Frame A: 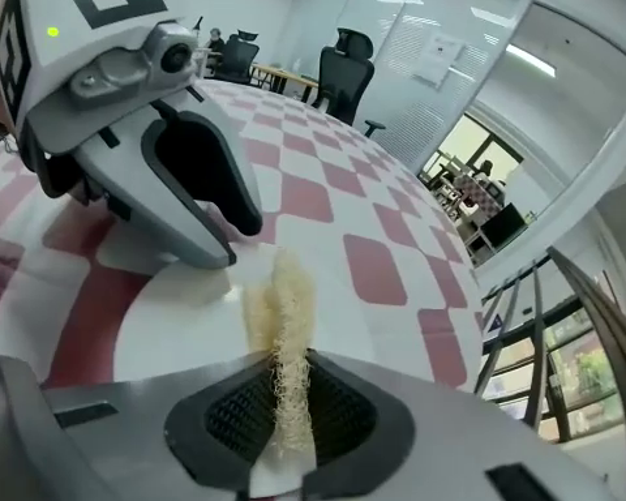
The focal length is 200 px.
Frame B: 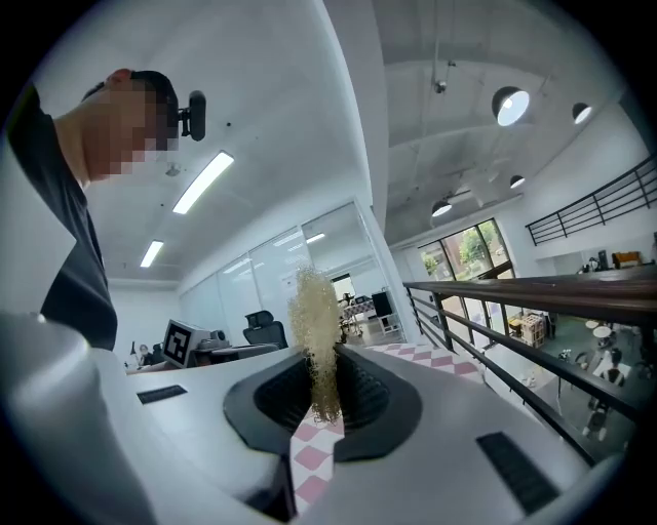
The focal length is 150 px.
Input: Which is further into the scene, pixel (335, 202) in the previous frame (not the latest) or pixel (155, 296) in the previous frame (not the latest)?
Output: Pixel (335, 202) in the previous frame (not the latest)
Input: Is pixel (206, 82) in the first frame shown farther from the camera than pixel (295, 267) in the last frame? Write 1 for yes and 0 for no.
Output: 0
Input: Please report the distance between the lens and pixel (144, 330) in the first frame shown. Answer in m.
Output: ~0.081m
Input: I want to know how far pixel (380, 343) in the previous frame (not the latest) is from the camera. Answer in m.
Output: ~0.150m
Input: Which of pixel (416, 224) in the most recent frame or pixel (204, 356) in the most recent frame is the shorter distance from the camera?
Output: Pixel (204, 356) in the most recent frame
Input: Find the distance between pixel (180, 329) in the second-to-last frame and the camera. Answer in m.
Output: ~0.093m
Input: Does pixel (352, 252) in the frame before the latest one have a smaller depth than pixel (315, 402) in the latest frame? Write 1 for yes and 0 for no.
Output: 0
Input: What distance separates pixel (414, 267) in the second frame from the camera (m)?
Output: ~4.710m
